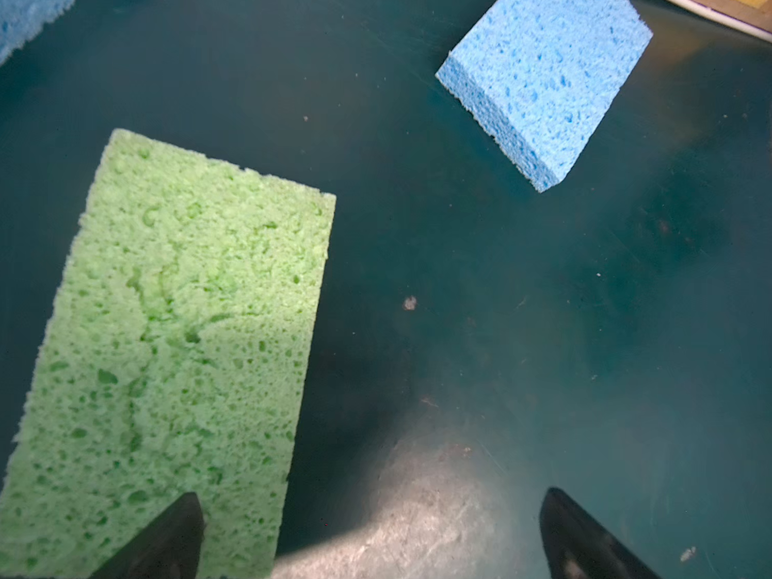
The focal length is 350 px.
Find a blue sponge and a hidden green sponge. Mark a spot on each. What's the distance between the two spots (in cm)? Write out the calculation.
Blue sponge: pixel (537, 71), depth: about 16.1 cm
Hidden green sponge: pixel (165, 396), depth: about 9.6 cm
Offset in the image plane: about 18.2 cm
Depth offset = 16.1 - 9.6 = 6.5 cm
Distance = sqrt(offset in the image plane^2 + depth offset^2) = sqrt(18.2^2 + 6.5^2) = 19.3 cm
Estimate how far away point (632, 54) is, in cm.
18.2
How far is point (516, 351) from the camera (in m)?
0.157
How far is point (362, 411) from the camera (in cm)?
13.4
